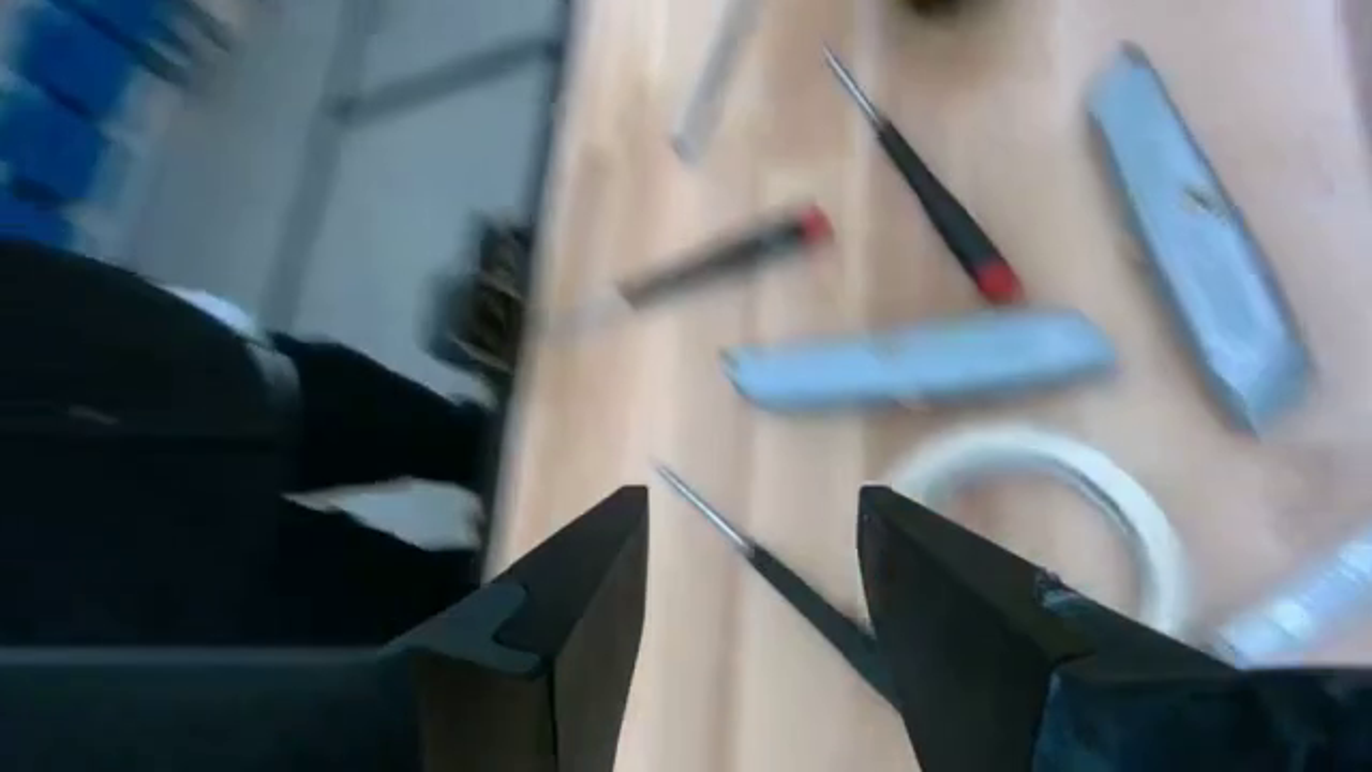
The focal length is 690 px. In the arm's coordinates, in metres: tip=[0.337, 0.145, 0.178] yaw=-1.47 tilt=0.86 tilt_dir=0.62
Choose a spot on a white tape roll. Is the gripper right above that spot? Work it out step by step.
White tape roll: pixel (1064, 505)
Where the gripper would land: (959, 589)
Offset right in the picture ≈ 0.039 m
Offset up in the picture ≈ 0.027 m
Picture right, in the arm's axes = (cos(yaw), sin(yaw)) = (cos(-1.47), sin(-1.47)) = (0.101, -0.995)
Picture up, in the arm's axes = (-sin(yaw), cos(yaw)) = (0.995, 0.101)
Move = offset right × picture right + offset up × picture up = 0.039 × (0.101, -0.995) + 0.027 × (0.995, 0.101) = (0.031, -0.036) m
New position = tip + move = (0.337, 0.145) + (0.031, -0.036) = (0.368, 0.109) m
Length of the move = √(0.031² + (-0.036)²) = 0.048 m
Lined up (within 0.02 m)? 0.048 ≥ 0.02, so no
